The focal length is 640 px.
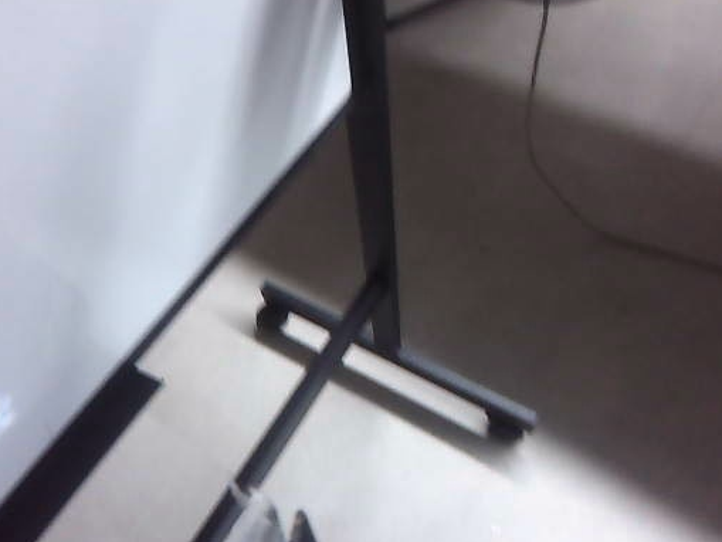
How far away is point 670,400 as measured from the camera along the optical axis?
1.10 metres

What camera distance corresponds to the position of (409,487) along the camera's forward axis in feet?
3.48

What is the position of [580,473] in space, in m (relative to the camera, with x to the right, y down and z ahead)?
(0.354, 0.327, 1.050)

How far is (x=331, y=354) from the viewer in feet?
2.76

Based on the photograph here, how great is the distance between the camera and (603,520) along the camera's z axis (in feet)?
3.31

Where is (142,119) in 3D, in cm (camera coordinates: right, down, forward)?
(-12.6, -8.7, 37.1)

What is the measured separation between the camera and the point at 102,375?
0.43 metres

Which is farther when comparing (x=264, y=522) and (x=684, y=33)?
(x=684, y=33)

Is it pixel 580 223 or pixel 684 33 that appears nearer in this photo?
pixel 580 223

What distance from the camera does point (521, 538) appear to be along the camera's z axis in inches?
39.58

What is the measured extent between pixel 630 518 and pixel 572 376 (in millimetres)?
242

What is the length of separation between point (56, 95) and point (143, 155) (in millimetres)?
74

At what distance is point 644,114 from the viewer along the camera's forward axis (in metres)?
1.47

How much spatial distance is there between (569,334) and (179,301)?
0.88m

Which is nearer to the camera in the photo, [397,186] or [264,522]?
[264,522]

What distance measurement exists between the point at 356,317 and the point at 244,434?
1.356 feet

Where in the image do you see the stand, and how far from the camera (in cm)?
(369, 148), 68.1 cm

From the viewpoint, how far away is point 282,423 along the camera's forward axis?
79.7 centimetres
